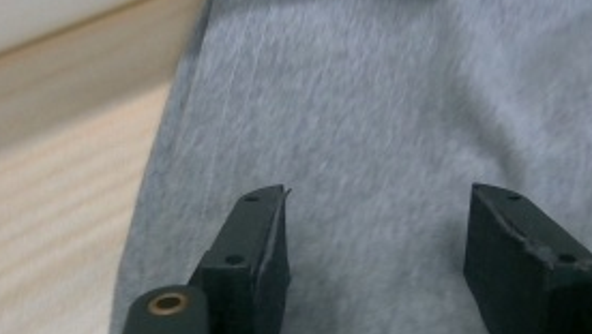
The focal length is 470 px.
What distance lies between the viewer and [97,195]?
0.457ft

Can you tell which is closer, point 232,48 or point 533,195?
point 533,195

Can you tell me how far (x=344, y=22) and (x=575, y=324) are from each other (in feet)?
0.42

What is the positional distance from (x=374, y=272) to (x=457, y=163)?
0.151 ft

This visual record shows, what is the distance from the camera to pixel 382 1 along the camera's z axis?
173 mm

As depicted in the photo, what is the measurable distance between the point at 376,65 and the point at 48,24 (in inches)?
4.18

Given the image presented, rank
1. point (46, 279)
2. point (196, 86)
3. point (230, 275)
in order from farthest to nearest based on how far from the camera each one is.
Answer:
point (196, 86)
point (46, 279)
point (230, 275)

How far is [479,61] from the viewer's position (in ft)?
0.51

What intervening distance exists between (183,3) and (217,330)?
0.444 feet

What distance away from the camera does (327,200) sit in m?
0.12

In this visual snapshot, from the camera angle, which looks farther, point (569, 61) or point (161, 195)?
point (569, 61)

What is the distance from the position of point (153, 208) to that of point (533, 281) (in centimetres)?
10.3

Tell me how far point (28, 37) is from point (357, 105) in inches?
4.18

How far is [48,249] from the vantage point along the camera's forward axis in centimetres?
13.2

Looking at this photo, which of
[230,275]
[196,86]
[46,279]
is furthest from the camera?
[196,86]

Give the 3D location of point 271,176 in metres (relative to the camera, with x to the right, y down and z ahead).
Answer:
(-0.007, 0.003, 0.133)

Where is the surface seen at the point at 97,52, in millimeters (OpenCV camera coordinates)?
(-66, -38, 164)

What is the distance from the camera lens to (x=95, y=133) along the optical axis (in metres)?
0.15

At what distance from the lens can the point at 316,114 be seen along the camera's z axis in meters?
0.14

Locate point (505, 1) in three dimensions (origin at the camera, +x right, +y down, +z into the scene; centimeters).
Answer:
(8.1, -6.4, 17.4)

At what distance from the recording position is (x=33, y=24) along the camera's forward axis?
0.15 metres

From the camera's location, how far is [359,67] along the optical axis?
15.9 cm
